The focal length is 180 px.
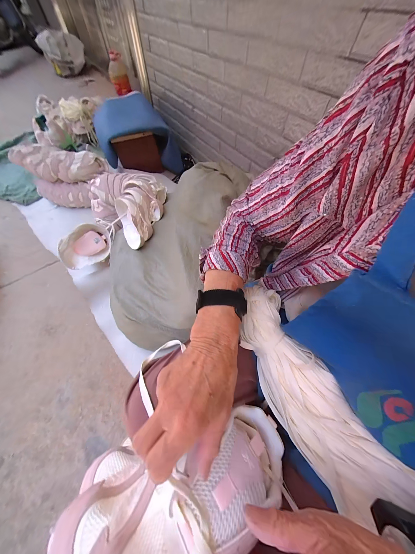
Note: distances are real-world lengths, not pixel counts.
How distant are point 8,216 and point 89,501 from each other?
5.291 ft

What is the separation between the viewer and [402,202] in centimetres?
13.4

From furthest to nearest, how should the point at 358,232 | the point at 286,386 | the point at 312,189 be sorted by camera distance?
the point at 286,386 > the point at 312,189 > the point at 358,232

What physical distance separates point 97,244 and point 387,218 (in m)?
0.88

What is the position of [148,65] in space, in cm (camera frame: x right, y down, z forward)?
(-41.5, -149.3, 129.9)

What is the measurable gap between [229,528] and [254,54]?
1098 mm

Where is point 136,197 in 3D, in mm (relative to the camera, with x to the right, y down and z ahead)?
(-262, -293, 677)

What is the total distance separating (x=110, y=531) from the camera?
16.3 centimetres

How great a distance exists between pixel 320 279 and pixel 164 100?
1.76 metres

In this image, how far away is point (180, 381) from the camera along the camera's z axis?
17.6cm

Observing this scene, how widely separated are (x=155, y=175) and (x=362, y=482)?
4.806 feet

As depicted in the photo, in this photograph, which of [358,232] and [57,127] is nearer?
[358,232]

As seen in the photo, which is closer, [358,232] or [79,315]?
[358,232]

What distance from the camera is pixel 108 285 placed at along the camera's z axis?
2.553 ft

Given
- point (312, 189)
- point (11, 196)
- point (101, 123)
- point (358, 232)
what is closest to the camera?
point (358, 232)

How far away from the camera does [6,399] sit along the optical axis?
63.8 centimetres

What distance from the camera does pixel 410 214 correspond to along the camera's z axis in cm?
12.3

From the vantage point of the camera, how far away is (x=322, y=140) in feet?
0.53

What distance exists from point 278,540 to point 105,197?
1.02m

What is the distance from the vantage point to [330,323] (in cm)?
20.5

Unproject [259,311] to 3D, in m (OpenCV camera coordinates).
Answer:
(0.076, 0.050, 0.271)

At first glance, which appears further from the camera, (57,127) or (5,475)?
(57,127)

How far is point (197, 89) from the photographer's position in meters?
0.95
